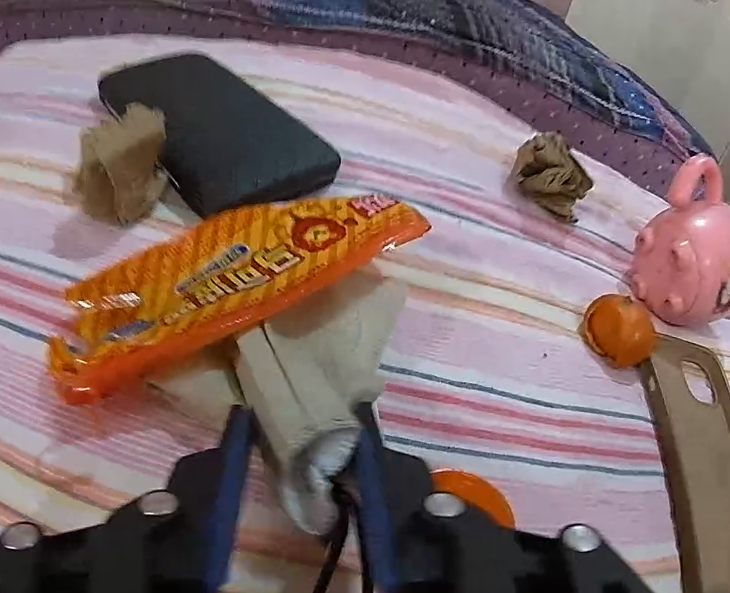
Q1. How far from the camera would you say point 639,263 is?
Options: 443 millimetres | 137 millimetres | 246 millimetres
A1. 246 millimetres

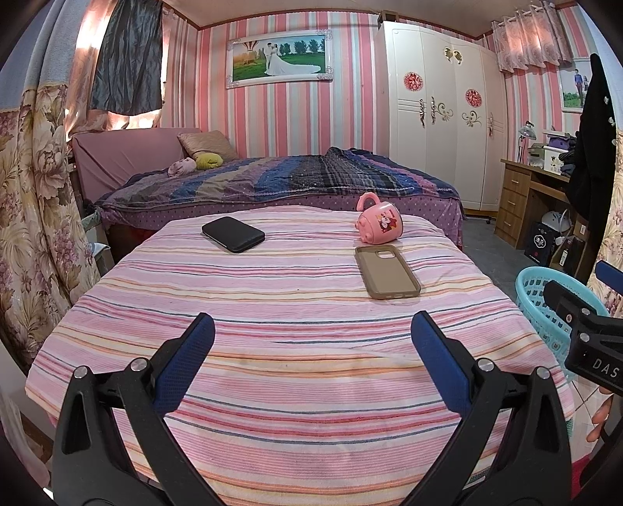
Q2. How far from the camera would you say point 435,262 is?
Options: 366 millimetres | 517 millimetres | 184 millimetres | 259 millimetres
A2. 366 millimetres

